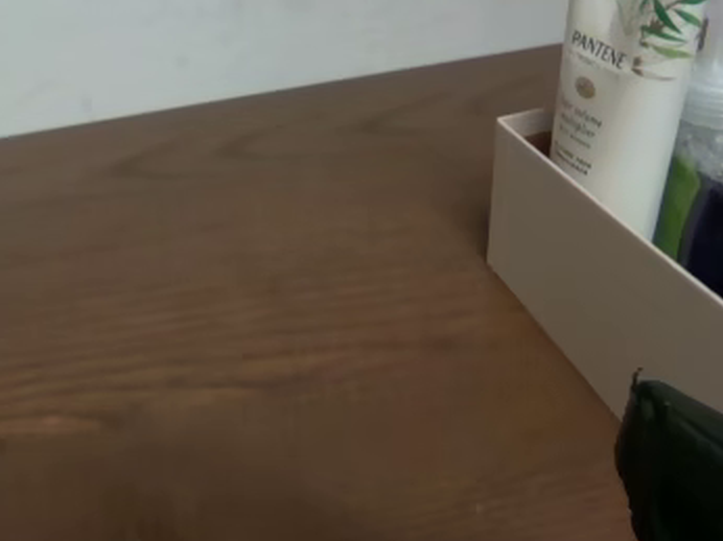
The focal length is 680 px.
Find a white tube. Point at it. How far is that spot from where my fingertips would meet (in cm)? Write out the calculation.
Where the fingertips would meet: pixel (274, 421), depth ≈ 9.5 cm
White tube: pixel (636, 24), depth ≈ 25.0 cm
Forward = object depth - fingertip depth = 25.0 - 9.5 = 15.5 cm
Right of the fingertips ≈ 13.2 cm
Down from the fingertips ≈ -9.2 cm
Straight-line distance = √(forward² + right² + down²) = √(15.5² + 13.2² + (-9.2)²) = 22.3 cm
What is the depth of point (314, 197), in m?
0.47
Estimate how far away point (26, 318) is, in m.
0.39
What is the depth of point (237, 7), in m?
0.58
